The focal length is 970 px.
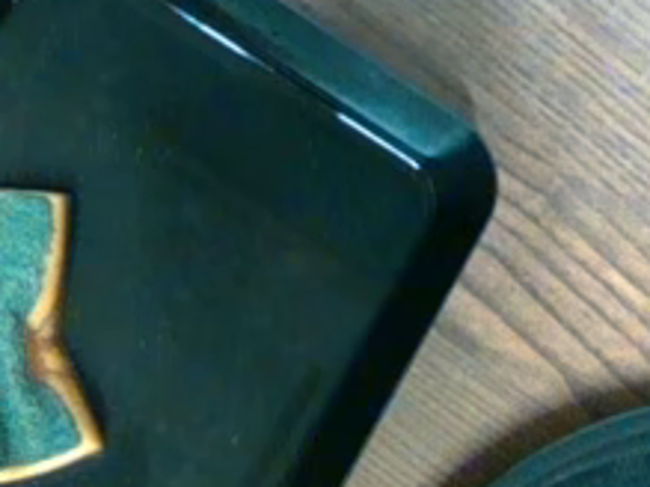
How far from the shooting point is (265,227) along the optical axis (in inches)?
13.67

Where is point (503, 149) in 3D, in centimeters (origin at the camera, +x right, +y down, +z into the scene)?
(6.7, -3.6, 38.2)

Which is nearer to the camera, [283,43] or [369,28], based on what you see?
[283,43]

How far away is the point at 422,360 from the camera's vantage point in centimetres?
36.0

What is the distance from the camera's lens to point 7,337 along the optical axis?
0.29 m

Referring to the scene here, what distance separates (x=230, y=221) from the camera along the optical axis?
0.34 meters

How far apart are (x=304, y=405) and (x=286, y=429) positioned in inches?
0.42

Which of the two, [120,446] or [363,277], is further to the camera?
[363,277]

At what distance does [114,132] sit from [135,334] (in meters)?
0.07

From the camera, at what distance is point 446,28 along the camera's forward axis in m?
0.38

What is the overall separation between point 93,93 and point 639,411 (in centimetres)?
22.7

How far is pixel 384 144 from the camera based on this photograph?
0.36 meters

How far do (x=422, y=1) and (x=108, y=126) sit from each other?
0.13 metres

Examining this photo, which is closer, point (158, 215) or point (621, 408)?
point (158, 215)

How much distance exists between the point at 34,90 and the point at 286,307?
0.384 ft

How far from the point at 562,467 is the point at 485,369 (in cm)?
4.4

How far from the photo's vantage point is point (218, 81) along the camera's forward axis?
0.35 m

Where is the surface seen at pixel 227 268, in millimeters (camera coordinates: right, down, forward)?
(-36, 9, 341)

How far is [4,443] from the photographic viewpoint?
11.25 inches

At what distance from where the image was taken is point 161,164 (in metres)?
0.34

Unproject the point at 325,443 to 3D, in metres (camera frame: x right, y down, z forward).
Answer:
(-0.001, 0.070, 0.336)
